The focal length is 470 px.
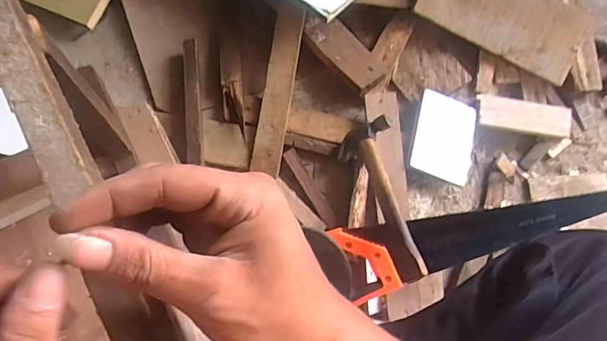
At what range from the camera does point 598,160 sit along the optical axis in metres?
0.808

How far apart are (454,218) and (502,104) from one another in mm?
244

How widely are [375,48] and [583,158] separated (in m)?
0.408

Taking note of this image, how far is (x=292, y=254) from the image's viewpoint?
208 mm

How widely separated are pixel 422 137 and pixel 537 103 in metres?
0.236

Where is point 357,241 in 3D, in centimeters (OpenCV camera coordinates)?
(7.6, 9.9, 65.5)

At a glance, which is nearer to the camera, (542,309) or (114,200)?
(114,200)

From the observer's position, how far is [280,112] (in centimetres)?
74.2

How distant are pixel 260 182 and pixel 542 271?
0.379m

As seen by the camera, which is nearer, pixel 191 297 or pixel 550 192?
pixel 191 297

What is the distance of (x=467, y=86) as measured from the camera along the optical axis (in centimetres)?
79.0

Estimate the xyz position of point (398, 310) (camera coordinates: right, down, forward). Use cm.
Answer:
(14.0, 20.8, 69.1)

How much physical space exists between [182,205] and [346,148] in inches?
21.03

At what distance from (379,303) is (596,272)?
0.320m

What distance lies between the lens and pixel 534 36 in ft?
2.554

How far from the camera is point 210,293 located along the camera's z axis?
0.191m

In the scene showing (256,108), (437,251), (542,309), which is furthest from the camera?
(256,108)

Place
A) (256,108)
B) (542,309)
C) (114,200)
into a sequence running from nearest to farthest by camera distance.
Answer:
(114,200)
(542,309)
(256,108)

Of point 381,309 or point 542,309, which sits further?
point 381,309

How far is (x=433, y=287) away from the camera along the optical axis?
0.717 m

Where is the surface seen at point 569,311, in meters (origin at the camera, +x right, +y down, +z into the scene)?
(0.252, 0.133, 0.443)

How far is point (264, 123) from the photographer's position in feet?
2.432

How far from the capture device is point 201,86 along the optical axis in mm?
788
